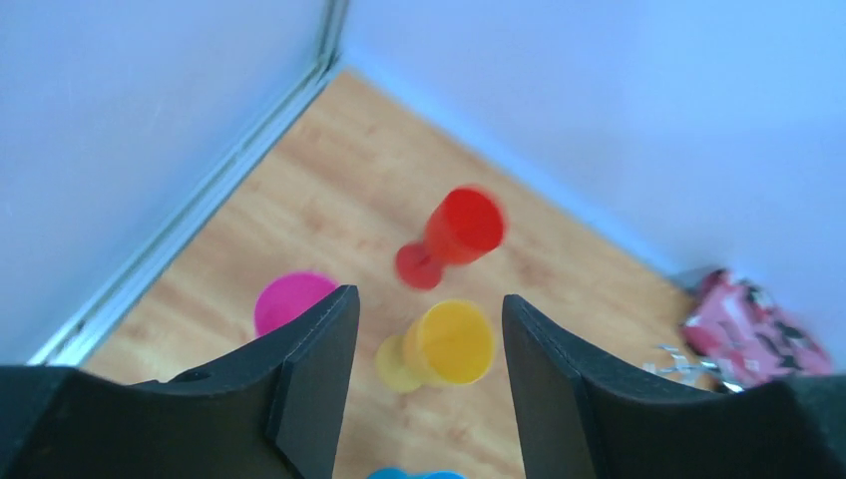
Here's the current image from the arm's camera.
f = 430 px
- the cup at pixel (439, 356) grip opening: 7 cm.
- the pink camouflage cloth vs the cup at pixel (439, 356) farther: The pink camouflage cloth.
